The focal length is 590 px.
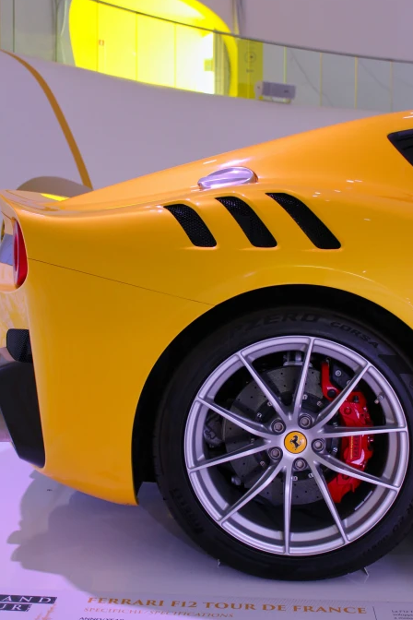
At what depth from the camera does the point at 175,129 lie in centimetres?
597

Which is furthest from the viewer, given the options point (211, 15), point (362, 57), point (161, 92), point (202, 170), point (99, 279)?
point (211, 15)

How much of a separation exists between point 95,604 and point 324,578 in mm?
570

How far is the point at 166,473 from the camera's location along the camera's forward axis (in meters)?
1.46

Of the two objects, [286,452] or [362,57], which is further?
[362,57]

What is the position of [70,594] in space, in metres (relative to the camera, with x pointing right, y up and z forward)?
(-0.33, -0.70, 1.45)

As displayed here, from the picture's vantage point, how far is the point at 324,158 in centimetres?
167

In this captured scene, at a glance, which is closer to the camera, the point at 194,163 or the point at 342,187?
the point at 342,187

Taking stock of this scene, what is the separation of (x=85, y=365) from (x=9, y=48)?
5688 mm

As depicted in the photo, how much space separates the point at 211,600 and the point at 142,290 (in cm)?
76

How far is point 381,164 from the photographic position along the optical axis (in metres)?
1.63

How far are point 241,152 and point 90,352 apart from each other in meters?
0.81

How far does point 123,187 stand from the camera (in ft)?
6.21

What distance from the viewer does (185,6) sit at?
37.2 ft

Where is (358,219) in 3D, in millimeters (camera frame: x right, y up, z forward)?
(364, 218, 1407)

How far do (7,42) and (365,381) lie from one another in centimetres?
601

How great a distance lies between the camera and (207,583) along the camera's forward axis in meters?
1.49

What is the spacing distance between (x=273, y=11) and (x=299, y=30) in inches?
21.8

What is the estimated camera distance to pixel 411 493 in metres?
1.44

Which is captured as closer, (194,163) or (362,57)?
(194,163)

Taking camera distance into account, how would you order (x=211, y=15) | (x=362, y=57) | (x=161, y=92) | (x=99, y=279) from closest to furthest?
1. (x=99, y=279)
2. (x=161, y=92)
3. (x=362, y=57)
4. (x=211, y=15)

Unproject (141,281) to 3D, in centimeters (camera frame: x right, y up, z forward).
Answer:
(-15, 7, 140)

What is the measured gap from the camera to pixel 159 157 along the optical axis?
18.9 ft
